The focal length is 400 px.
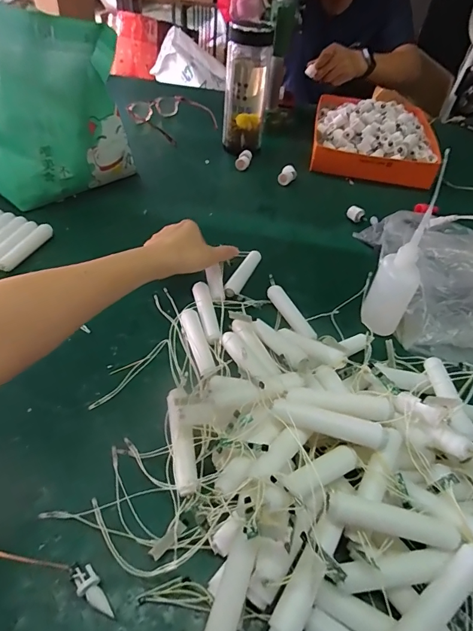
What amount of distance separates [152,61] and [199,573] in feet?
8.064

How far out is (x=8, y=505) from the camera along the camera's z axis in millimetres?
305

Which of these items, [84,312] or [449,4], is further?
[449,4]

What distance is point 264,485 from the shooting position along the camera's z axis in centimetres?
26.7

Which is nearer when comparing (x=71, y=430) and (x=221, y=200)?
(x=71, y=430)

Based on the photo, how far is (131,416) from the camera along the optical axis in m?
0.369

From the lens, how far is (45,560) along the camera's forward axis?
0.918 feet

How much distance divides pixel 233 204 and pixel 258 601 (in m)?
0.545

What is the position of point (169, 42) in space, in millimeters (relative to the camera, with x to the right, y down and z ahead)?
(-321, -1313, 1901)

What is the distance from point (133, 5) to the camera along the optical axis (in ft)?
7.494

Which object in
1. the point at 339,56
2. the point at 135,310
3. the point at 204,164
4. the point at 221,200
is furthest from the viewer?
the point at 339,56

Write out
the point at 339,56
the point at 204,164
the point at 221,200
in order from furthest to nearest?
the point at 339,56, the point at 204,164, the point at 221,200

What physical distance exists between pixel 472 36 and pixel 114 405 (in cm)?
236.2

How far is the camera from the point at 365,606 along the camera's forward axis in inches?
10.33

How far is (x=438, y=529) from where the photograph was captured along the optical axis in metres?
0.265

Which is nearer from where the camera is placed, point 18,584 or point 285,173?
point 18,584

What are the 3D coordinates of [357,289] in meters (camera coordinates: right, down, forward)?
(0.159, -0.034, 0.519)

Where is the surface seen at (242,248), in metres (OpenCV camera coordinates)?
(0.008, -0.093, 0.552)

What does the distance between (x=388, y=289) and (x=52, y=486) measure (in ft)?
1.213

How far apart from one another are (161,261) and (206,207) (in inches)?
11.14

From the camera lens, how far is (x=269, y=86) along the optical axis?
2.651 ft

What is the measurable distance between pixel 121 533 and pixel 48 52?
0.522m

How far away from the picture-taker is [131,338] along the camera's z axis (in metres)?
0.438
